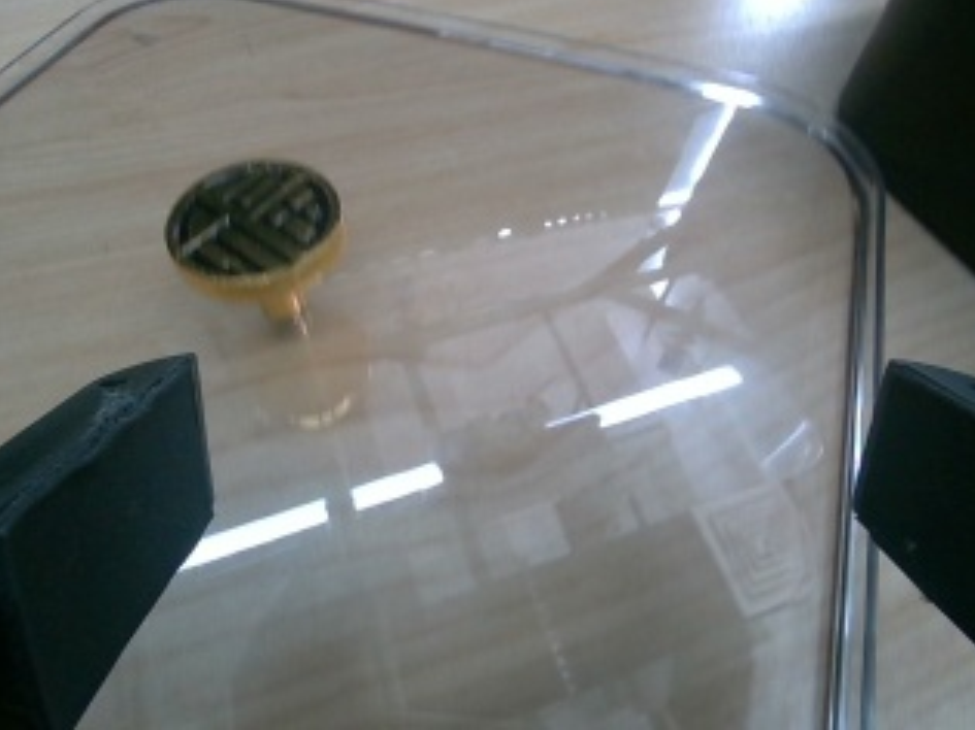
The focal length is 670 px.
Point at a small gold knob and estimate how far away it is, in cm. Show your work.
Location: (255, 227)
Opposite edges: (179, 199), (335, 261)
Size in the image = √((335 - 179)² + (261 - 199)²) = 168 px
True size ≈ 3.3 cm
Depth = focal length · true size / size in the image = 670 · 3.3 / 168 = 13.2 cm
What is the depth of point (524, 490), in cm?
13.1
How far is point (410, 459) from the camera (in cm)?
13.5
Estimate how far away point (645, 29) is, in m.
0.22
